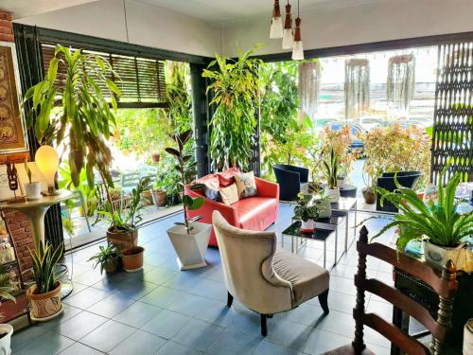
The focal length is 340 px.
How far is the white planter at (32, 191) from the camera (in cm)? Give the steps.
Edge pixels: (33, 181), (33, 199)
Physical size ≈ 17.1 cm
Apparent size = 199 − 181 = 18 px
Depth = focal length × physical size / apparent size = 340 × 17.1 / 18 = 323.0 cm
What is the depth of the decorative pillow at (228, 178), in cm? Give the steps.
Edge pixels: (218, 179), (239, 171)
Physical size ≈ 34.4 cm
Apparent size = √((239 − 218)² + (179 − 171)²) = 22 px
Depth = focal length × physical size / apparent size = 340 × 34.4 / 22 = 531.6 cm
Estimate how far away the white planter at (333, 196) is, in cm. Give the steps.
Edge pixels: (335, 187), (335, 202)
Physical size ≈ 20.3 cm
Apparent size = 202 − 187 = 15 px
Depth = focal length × physical size / apparent size = 340 × 20.3 / 15 = 460.1 cm
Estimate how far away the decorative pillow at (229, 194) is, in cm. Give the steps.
Edge pixels: (226, 186), (232, 203)
Physical size ≈ 26.2 cm
Apparent size = √((232 − 226)² + (203 − 186)²) = 18 px
Depth = focal length × physical size / apparent size = 340 × 26.2 / 18 = 494.9 cm
